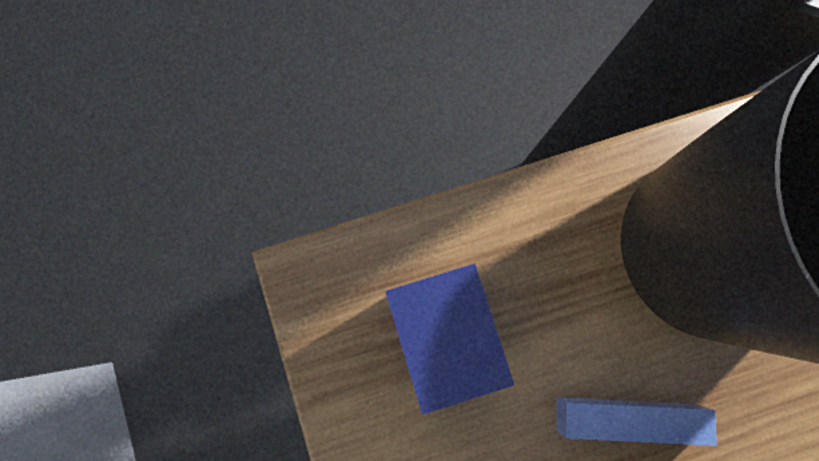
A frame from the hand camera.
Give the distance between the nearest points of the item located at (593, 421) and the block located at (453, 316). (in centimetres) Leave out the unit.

3.0

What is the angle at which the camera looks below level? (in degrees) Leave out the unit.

83

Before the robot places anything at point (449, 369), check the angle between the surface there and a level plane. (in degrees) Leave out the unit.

0

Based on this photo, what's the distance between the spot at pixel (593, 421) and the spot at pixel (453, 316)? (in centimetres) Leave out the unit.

8.5

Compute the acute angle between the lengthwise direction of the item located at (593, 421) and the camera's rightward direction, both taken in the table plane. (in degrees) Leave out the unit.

3

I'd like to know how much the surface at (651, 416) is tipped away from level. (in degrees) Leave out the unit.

0

